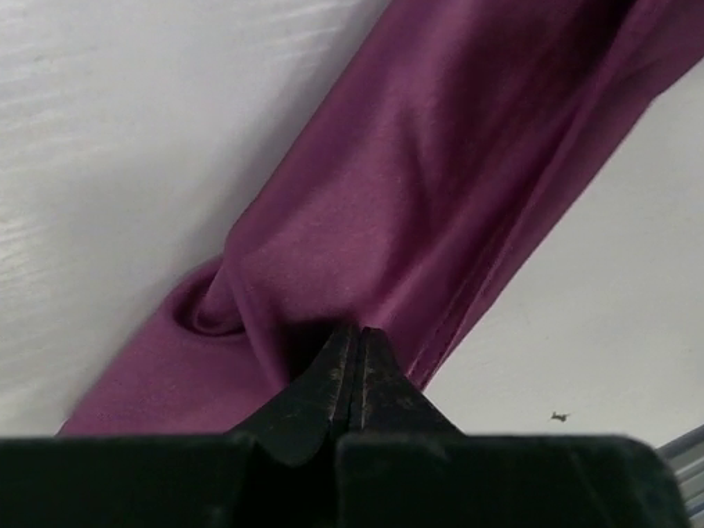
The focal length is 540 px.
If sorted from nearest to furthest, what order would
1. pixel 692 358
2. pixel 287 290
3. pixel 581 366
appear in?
pixel 287 290, pixel 581 366, pixel 692 358

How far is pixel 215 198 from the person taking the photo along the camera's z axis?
14.6 cm

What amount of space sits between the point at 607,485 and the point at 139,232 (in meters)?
0.134

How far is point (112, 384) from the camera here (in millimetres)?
155

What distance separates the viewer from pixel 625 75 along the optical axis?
16.2cm

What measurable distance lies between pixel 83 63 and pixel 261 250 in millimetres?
57

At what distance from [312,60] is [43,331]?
3.92 inches

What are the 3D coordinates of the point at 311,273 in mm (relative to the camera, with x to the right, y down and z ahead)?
(-11, 3, 149)

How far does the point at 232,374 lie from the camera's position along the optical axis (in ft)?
0.529

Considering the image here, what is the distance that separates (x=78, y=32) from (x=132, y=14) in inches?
0.46

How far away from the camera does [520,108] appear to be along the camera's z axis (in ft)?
0.501

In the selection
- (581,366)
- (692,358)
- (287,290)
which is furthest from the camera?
(692,358)

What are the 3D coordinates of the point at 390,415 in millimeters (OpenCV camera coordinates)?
(6, 23, 83)

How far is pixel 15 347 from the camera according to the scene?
14.5 cm

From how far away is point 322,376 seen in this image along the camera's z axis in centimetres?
10.3

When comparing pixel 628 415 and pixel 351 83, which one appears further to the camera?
pixel 628 415

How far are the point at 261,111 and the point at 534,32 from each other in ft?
0.249

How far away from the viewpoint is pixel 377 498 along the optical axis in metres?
0.031

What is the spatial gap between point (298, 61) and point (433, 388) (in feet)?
0.432

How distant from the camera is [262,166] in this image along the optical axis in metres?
0.146

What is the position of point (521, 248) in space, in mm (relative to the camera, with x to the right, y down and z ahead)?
(56, -5, 176)

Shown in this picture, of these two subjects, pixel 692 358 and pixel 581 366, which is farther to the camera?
pixel 692 358

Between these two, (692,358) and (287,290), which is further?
(692,358)
